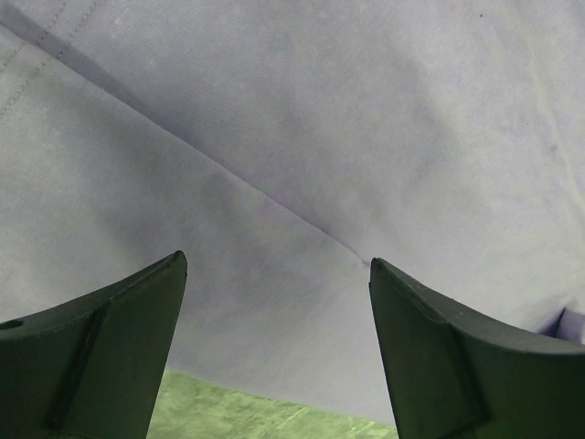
Operator: Find the distance between the spot at 582,317 and the spot at 532,247. I need it in cm.
Robot: about 14.3 cm
Operator: Of the spot at 126,42 and the spot at 121,266, which one is farther from the camera?
Robot: the spot at 121,266
Operator: How far back from the lens is the spot at 413,137 (cm)?
Robot: about 19.4 cm
Operator: distance from camera to the spot at 430,116 (cm)?
Robot: about 19.2 cm
